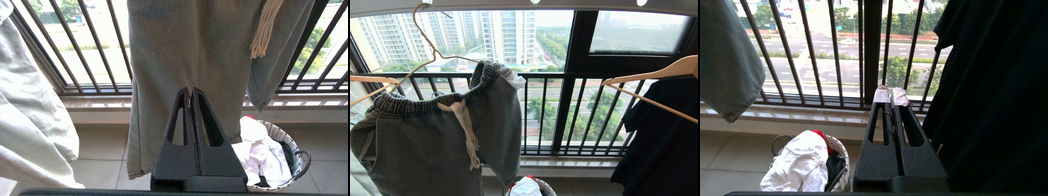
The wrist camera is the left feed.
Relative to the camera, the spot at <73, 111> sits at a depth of 1297 mm.
